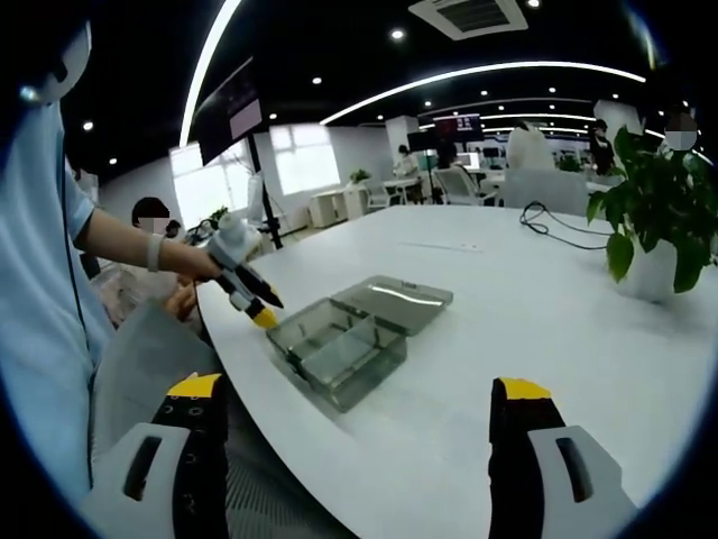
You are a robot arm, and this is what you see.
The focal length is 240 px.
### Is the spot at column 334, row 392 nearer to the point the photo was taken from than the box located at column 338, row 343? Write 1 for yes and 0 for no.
1

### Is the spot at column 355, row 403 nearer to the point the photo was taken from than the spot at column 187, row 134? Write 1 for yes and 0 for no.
1

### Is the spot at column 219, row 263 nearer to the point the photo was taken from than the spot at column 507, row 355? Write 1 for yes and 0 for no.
0

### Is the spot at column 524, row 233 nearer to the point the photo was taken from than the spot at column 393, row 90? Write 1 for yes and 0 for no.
1

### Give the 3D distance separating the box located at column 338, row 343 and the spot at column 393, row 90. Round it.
499 cm

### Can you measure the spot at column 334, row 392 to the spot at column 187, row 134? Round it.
478 cm

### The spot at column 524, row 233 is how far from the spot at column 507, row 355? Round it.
55 cm

